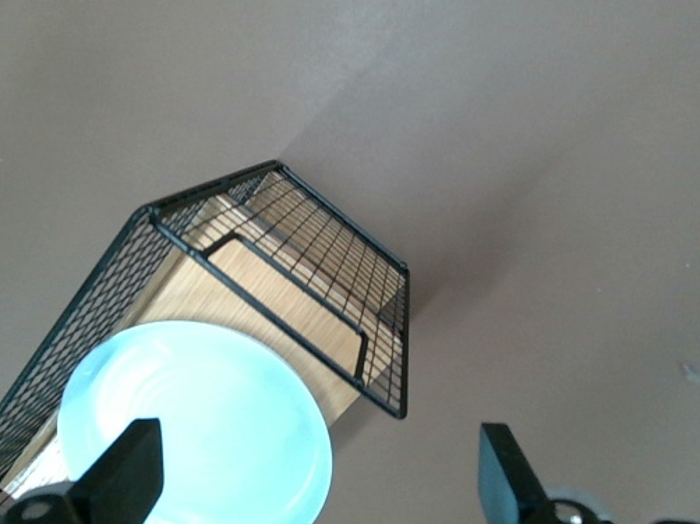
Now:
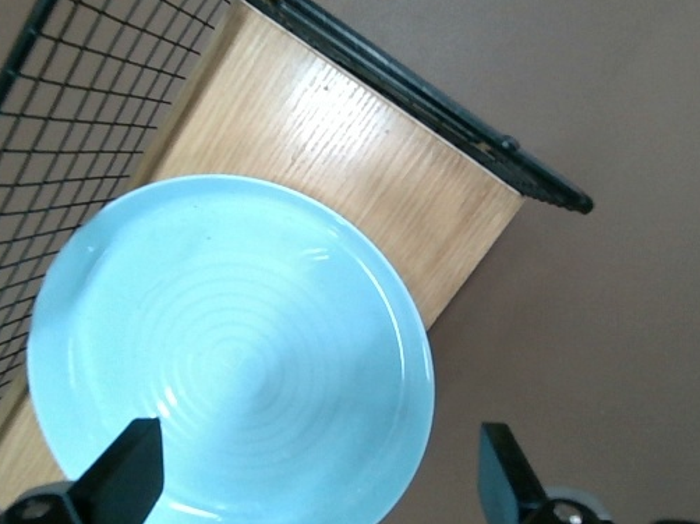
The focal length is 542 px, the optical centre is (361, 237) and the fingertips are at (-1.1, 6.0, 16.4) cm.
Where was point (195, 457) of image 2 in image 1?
[176, 490]
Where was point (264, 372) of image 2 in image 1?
[223, 439]
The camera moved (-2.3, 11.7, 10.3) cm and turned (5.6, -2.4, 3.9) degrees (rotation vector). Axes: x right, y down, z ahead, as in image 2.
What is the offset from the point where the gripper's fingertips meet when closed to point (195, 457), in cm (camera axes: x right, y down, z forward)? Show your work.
In image 1: (176, 490)
Lens distortion: small
Corrected for the turn = (176, 490) rotated by (-5.6, 2.4, -3.9) degrees = (212, 566)
Disparity in y = 566 − 457 = 109 px
Pixels from centre = 566 − 237 = 329 px
Depth = (focal length × move down − pixels from centre × move ahead) ÷ disparity = (542 × 11.7 − 329 × 10.3) ÷ 109 = (6341.4 − 3388.7) ÷ 109 = 2952.7 ÷ 109 = 27.1 cm
Right of the camera = (x − centre x) × depth ÷ focal length = (195 − 361) × 27.1 ÷ 542 = -8.3 cm
Down from the camera = (y − centre y) × depth ÷ focal length = (457 − 237) × 27.1 ÷ 542 = 11.0 cm
From the fingertips = (right, down, depth) − fingertips = (-8.3, 11.0, 27.1) − (-1.1, 6.0, 16.4) = (-7.2, 5.0, 10.7) cm
If I closed now, would that point be between the fingertips? no
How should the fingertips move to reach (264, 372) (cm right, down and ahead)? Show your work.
In image 1: (223, 439)
Lens distortion: small
Corrected for the turn = (223, 439) rotated by (-5.6, 2.4, -3.9) degrees = (258, 508)
Disparity in y = 508 − 372 = 136 px
Pixels from centre = 508 − 237 = 271 px
Depth = (focal length × move down − pixels from centre × move ahead) ÷ disparity = (542 × 11.7 − 271 × 10.3) ÷ 136 = (6341.4 − 2791.3) ÷ 136 = 3550.1 ÷ 136 = 26.1 cm
Right of the camera = (x − centre x) × depth ÷ focal length = (264 − 361) × 26.1 ÷ 542 = -4.7 cm
Down from the camera = (y − centre y) × depth ÷ focal length = (372 − 237) × 26.1 ÷ 542 = 6.5 cm
From the fingertips = (right, down, depth) − fingertips = (-4.7, 6.5, 26.1) − (-1.1, 6.0, 16.4) = (-3.6, 0.5, 9.7) cm
If I closed now, would that point be between the fingertips? no
